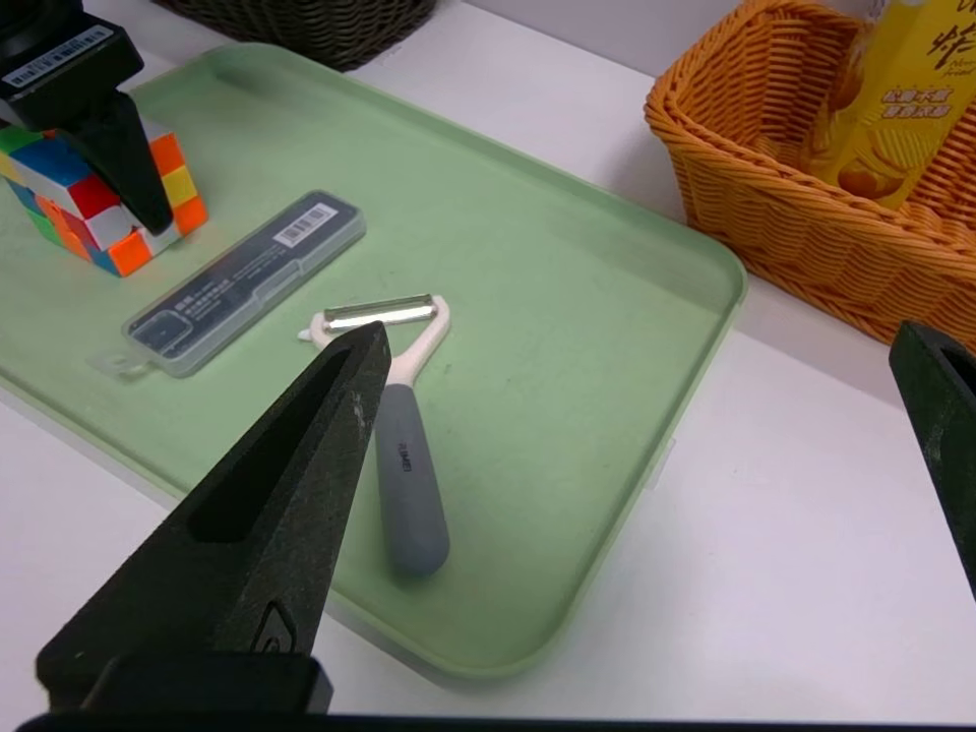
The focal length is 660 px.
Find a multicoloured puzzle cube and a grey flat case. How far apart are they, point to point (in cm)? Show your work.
Multicoloured puzzle cube: at (94, 193), depth ≈ 28.9 cm
Grey flat case: at (244, 280), depth ≈ 31.2 cm
Gap across the image ≈ 6.6 cm
Depth gap = 31.2 - 28.9 = 2.3 cm
Distance = √(gap across the image² + depth gap²) = √(6.6² + 2.3²) = 7.0 cm
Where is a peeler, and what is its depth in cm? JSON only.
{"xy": [404, 436], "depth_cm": 26.7}
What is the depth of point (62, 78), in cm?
24.5
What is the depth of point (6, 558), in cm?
24.2
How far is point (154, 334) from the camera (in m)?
0.288
